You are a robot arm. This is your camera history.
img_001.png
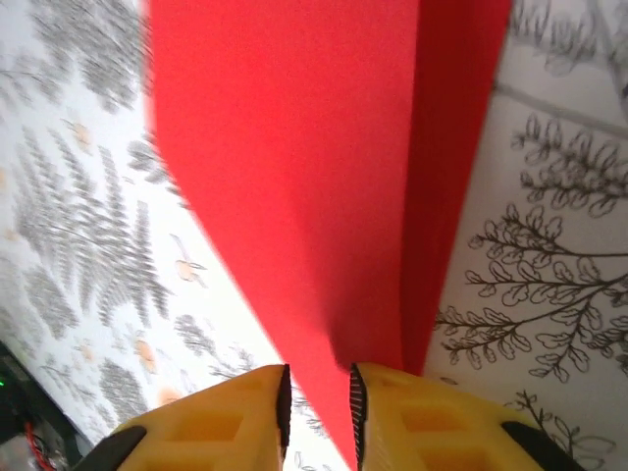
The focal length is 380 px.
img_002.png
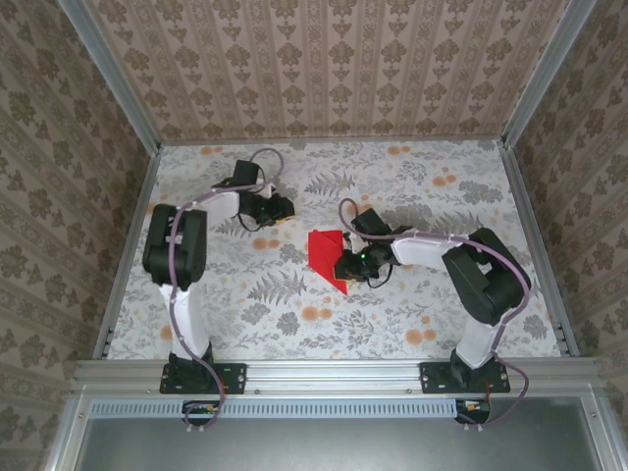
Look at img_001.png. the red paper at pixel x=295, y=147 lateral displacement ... Left by 0.6 cm
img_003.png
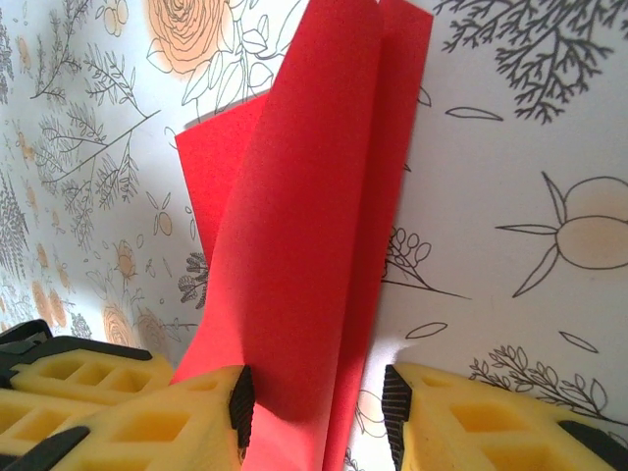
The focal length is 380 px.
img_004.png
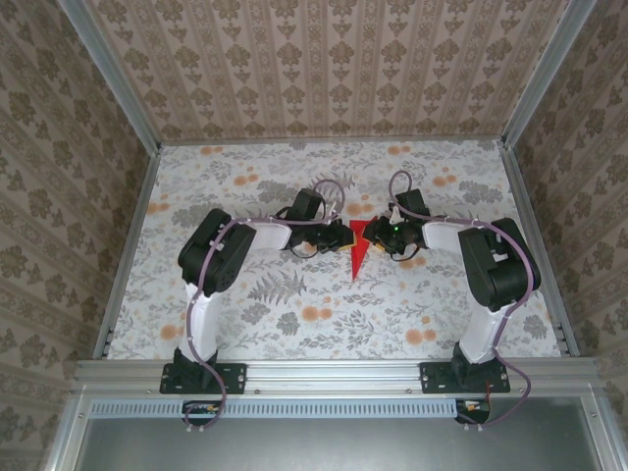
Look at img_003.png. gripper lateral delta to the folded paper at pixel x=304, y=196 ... Left by 0.3 cm
